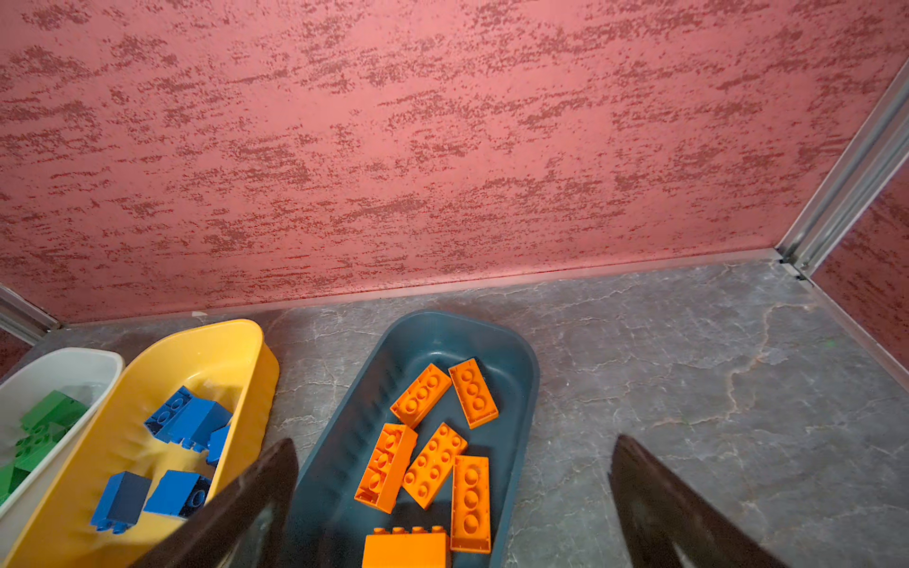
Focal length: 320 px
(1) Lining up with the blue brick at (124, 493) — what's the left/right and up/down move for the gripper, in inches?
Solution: Move 12.3in left and 9.0in down.
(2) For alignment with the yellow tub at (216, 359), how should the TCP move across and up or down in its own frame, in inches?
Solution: It's 11.8in left and 7.5in down.
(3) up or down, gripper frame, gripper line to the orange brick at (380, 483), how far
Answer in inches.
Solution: Nudge it 7.6in down.
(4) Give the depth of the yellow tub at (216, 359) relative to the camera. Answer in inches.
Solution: Estimated at 16.3in.
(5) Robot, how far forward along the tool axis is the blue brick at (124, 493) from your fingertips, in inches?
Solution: Around 5.1in to go.
